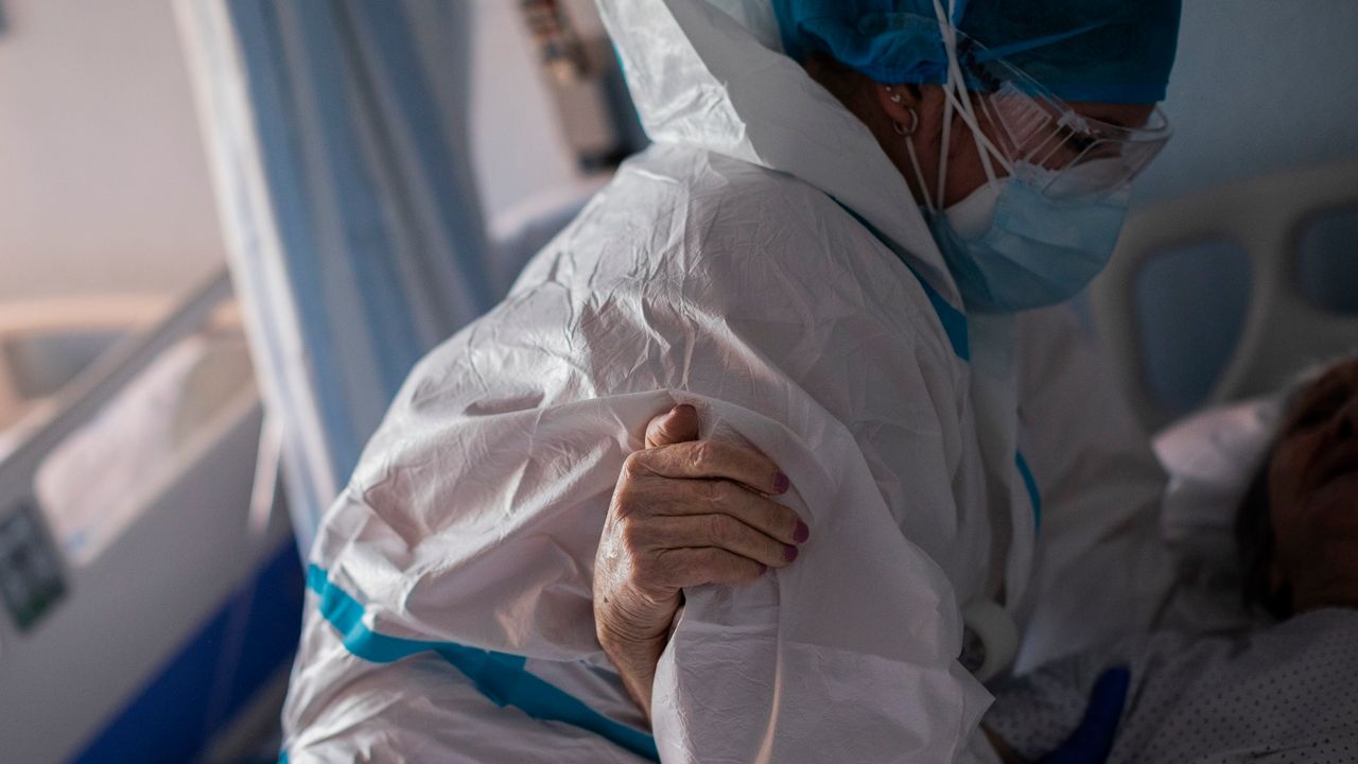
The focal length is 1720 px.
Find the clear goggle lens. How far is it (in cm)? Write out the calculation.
Position in the image: (1056, 129)
Edges: (958, 56), (1137, 173)
Size in the image = √((1137 − 958)² + (173 − 56)²) = 214 px
Physical size ≈ 13.1 cm
Depth = focal length × physical size / size in the image = 1720 × 13.1 / 214 = 105.3 cm
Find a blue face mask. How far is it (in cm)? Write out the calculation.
Position in the image: (1029, 245)
Edges: (945, 261), (1121, 221)
Size in the image = √((1121 − 945)² + (261 − 221)²) = 180 px
Physical size ≈ 11.7 cm
Depth = focal length × physical size / size in the image = 1720 × 11.7 / 180 = 111.8 cm
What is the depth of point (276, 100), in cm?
153.5
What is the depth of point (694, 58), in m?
1.065
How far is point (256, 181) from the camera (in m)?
1.527
